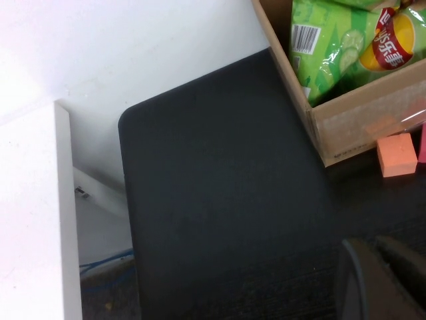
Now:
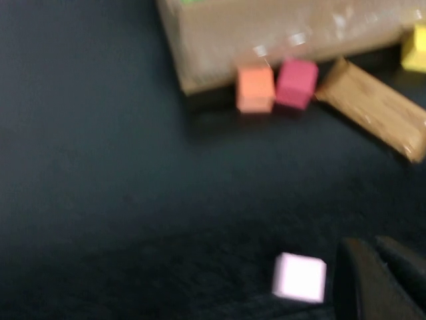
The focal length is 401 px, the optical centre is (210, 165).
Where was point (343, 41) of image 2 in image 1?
out of view
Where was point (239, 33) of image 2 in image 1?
[371, 116]
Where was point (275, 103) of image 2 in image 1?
[418, 164]
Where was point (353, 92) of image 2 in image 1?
out of view
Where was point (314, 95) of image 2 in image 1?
out of view
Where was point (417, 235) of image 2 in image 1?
out of view
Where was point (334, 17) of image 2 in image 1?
out of view
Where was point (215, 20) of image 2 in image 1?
[347, 114]
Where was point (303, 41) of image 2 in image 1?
out of view
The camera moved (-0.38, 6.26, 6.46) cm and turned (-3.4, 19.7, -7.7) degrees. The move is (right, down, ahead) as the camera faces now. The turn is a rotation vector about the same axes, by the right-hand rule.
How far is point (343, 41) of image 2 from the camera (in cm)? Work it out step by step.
Same point in image 1: out of view, so can't triangulate
Estimated depth ≈ 44.9 cm
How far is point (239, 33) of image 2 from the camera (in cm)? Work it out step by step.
Same point in image 1: (371, 116)
Lens distortion: small
Without the rotation = (371, 116) rotated by (3.4, -19.7, 7.7) degrees = (232, 108)
Disparity in y = 108 - 33 = 75 px
Pixels from centre = 108 - 165 = -57 px
Depth = (focal length × move down - pixels from centre × move ahead) / disparity = (401 × 6.26 - (-57) × 6.46) / 75 = (2510.26 - (-368.22)) / 75 = 2878.48 / 75 = 38.4 cm
